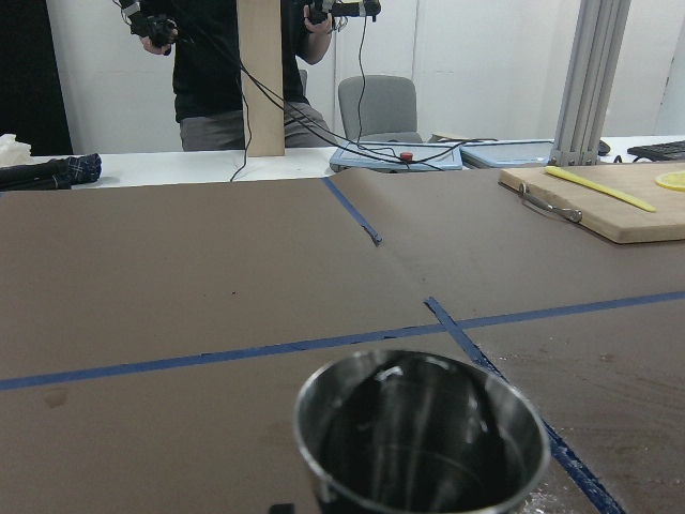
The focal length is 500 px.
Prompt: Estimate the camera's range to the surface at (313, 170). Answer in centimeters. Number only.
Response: 114

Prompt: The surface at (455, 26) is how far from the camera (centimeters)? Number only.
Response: 256

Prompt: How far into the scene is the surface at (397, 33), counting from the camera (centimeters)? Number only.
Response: 249

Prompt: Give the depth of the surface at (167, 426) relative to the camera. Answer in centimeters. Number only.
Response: 26

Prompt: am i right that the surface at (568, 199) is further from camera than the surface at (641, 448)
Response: Yes

